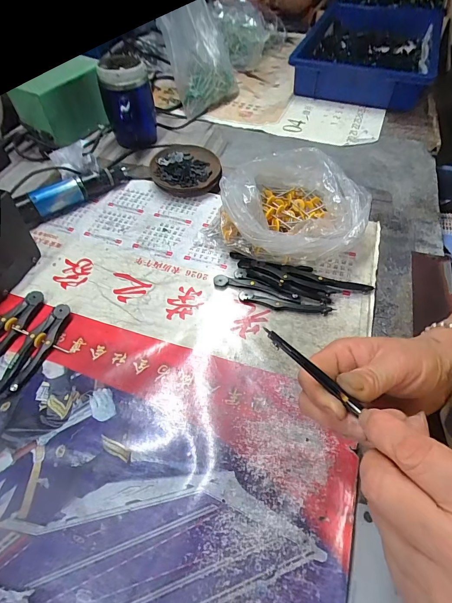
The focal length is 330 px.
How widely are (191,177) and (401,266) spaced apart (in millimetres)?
342

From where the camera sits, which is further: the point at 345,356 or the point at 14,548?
the point at 14,548

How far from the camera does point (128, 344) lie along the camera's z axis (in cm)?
37.9

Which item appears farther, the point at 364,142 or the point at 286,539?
the point at 364,142

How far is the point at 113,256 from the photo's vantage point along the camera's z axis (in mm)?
458

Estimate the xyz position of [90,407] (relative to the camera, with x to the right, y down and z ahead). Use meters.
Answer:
(-0.141, 0.110, 0.338)

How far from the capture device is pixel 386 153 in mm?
585

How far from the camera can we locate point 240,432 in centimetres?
31.9

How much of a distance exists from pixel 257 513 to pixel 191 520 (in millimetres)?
56

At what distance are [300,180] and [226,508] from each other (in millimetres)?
411

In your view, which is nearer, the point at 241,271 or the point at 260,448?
the point at 260,448

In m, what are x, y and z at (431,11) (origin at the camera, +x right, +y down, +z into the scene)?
(0.660, -0.931, 1.045)

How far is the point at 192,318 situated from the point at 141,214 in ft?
0.70

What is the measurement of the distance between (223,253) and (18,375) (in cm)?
28.6

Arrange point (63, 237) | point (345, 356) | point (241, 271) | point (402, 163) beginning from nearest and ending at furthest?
1. point (345, 356)
2. point (241, 271)
3. point (63, 237)
4. point (402, 163)

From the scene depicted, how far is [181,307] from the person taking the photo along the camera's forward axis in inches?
16.05

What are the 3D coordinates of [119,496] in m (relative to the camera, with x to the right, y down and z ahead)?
(-0.095, 0.175, 0.290)

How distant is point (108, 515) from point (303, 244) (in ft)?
1.11

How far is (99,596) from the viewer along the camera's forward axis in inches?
9.88

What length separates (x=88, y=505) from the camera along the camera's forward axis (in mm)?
287

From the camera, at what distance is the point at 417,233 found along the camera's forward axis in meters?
0.47

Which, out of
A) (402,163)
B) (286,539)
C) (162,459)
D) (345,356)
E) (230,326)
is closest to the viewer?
(345,356)

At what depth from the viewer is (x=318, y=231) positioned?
405 mm
